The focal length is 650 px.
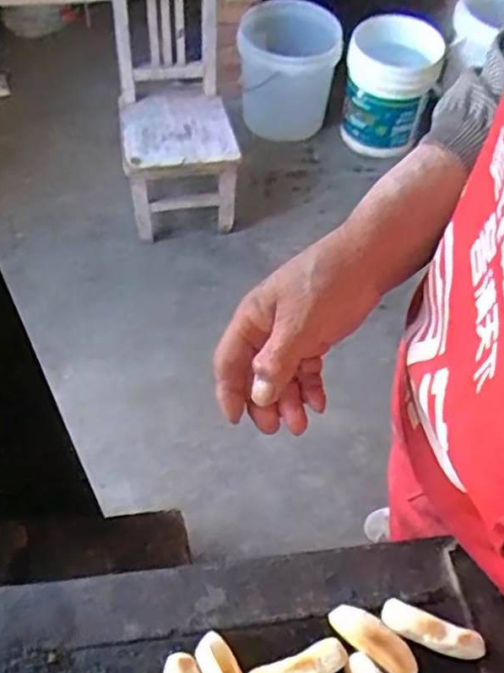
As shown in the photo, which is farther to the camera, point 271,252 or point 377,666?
point 271,252

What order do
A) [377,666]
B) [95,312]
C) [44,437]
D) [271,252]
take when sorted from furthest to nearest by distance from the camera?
[271,252] → [95,312] → [44,437] → [377,666]

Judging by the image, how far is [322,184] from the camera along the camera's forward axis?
195.8 centimetres

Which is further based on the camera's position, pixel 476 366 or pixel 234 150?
pixel 234 150

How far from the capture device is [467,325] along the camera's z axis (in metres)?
0.332

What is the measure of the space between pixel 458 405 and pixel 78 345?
133.9 cm

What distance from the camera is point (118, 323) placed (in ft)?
5.312

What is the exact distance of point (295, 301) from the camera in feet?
1.312

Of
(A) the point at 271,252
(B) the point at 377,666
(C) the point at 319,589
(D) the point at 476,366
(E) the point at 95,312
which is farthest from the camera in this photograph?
(A) the point at 271,252

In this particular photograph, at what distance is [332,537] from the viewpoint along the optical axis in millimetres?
1290

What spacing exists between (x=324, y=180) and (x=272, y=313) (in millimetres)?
1617

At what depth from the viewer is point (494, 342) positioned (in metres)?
0.303

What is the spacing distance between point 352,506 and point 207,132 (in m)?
0.965

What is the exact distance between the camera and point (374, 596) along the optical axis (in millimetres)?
453

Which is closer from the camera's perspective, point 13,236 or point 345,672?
point 345,672

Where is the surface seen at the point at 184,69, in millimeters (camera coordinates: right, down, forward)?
(-170, -663, 1763)

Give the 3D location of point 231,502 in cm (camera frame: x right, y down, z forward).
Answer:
(-4.2, 34.0, 130.3)

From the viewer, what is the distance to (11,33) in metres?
2.114

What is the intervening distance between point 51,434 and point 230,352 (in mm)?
589

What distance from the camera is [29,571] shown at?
98.5 centimetres

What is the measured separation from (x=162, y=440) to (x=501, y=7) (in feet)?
5.500

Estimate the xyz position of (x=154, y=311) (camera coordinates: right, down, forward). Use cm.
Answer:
(-24.2, -5.7, 165.2)

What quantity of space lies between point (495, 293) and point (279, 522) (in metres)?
1.063
